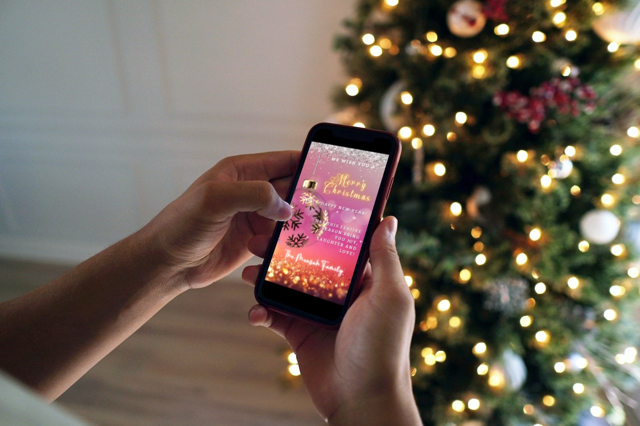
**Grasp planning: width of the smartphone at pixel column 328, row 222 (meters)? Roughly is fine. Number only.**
0.07

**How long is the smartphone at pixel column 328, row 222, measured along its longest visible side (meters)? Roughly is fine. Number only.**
0.14

